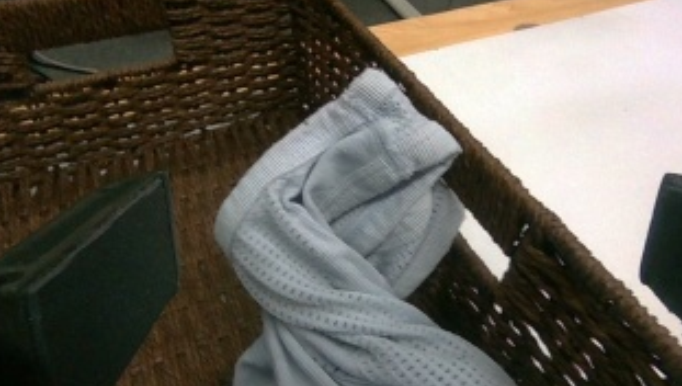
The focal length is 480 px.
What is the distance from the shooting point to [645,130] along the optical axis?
1.252 feet

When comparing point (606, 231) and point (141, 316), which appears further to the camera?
point (606, 231)

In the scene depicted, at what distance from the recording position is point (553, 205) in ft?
1.063

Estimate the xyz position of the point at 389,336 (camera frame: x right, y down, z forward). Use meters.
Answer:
(0.018, 0.054, 0.180)

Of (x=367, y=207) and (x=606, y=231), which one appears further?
(x=606, y=231)

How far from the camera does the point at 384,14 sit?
1752 millimetres

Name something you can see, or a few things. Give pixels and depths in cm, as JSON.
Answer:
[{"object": "wicker wall", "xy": [514, 226], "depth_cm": 17.2}, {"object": "garment", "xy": [360, 270], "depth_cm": 18.5}]

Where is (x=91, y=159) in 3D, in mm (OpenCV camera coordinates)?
(-169, -23, 330)

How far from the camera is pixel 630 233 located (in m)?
0.307

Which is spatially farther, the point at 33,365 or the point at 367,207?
the point at 367,207

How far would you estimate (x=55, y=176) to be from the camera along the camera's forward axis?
322mm

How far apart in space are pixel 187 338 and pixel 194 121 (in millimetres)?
159

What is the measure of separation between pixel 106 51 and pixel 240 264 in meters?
1.642

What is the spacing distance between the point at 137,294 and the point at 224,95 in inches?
11.12

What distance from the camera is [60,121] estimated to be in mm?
303

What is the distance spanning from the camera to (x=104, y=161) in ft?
1.094

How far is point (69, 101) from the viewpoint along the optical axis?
0.297 metres

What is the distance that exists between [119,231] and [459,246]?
16.7 cm
